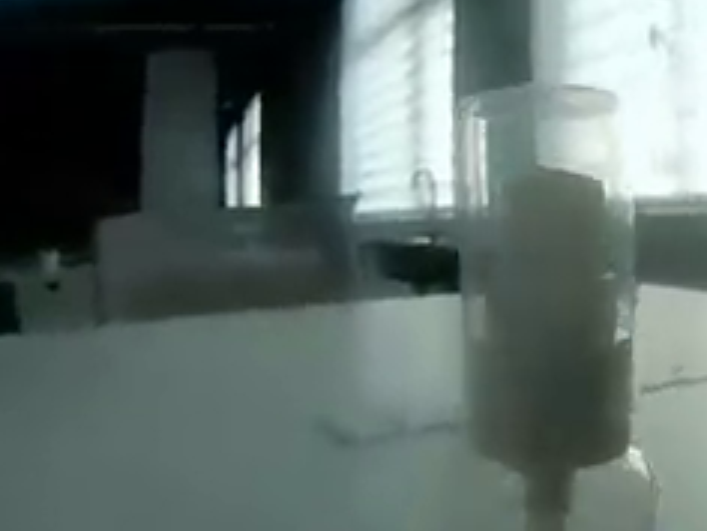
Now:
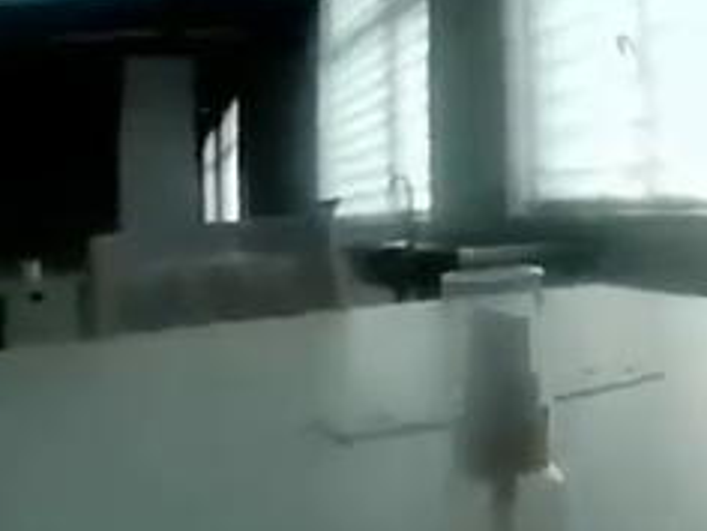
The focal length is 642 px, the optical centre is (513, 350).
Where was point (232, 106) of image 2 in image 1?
[254, 102]
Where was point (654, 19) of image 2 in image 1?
[689, 12]
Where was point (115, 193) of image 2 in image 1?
[137, 187]
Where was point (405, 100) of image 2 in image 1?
[430, 95]
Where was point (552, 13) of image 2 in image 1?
[583, 6]
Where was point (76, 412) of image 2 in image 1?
[62, 402]
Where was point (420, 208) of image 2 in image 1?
[444, 204]
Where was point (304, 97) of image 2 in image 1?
[327, 92]
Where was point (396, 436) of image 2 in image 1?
[418, 437]
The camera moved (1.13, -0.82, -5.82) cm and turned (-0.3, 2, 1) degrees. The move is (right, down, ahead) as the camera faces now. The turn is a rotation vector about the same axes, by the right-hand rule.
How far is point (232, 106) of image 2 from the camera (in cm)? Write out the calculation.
In image 1: (254, 102)
Lens distortion: too large to triangulate
Depth by eye ~ 422.2 cm
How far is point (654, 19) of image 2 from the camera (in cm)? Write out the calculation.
In image 1: (689, 12)
Lens distortion: too large to triangulate
Depth by eye ~ 157.5 cm
